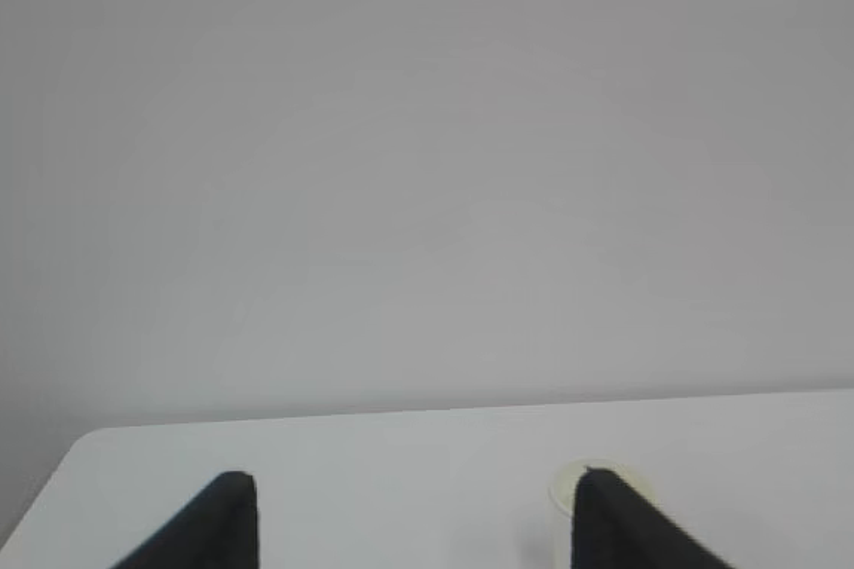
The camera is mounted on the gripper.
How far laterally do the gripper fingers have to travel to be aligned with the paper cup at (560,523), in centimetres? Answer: 10.3 cm right.
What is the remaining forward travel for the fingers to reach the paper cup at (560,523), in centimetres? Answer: 31.6 cm.
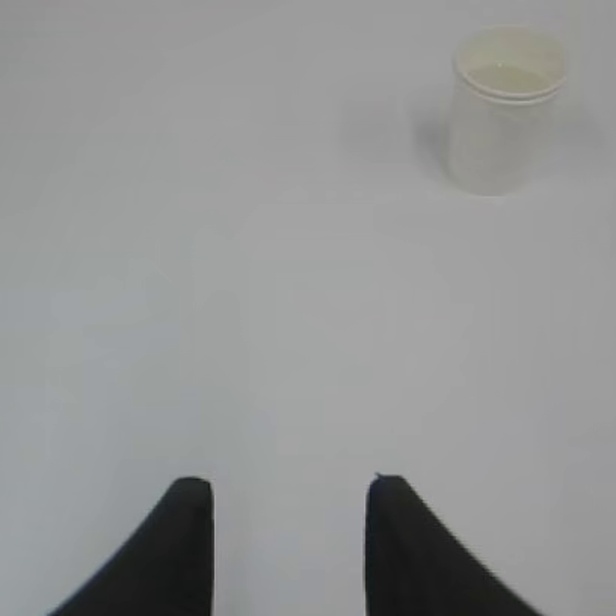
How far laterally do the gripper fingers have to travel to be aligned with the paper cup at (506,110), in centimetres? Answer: 13.2 cm right.
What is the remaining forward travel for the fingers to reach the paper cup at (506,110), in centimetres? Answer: 36.4 cm.
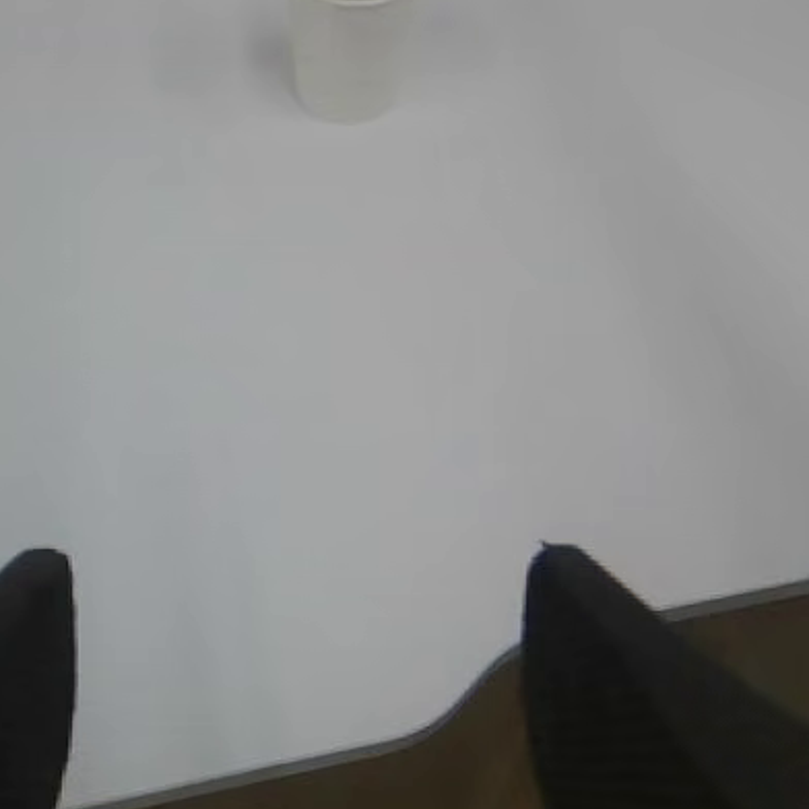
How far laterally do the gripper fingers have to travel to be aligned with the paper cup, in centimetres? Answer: 2.8 cm right.
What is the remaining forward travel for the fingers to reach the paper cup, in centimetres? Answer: 39.9 cm.
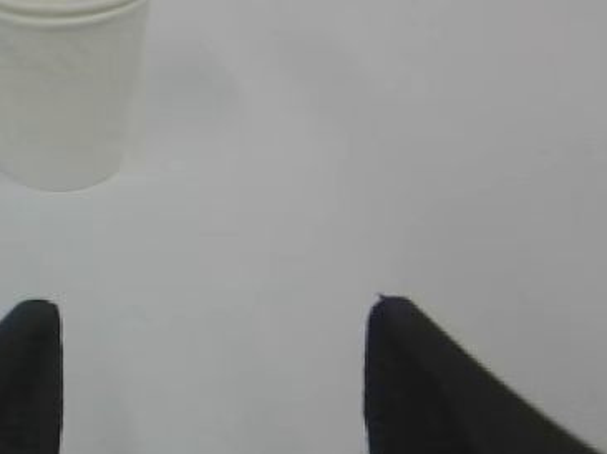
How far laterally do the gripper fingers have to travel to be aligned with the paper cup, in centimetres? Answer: 4.9 cm left.
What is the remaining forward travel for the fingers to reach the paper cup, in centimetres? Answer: 15.9 cm.
